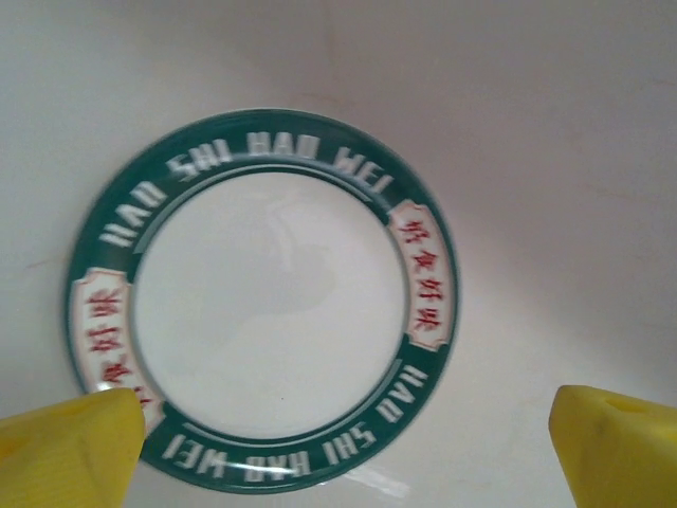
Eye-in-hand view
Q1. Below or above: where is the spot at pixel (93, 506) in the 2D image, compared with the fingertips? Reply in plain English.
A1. The spot at pixel (93, 506) appears below the fingertips in the 2D image.

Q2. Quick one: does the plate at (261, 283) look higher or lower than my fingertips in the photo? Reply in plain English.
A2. The plate at (261, 283) is higher in the photo.

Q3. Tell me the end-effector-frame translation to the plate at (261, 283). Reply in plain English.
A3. Go 39 mm to the left, 26 mm down and 101 mm forward.

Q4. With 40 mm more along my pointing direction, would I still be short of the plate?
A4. Yes.

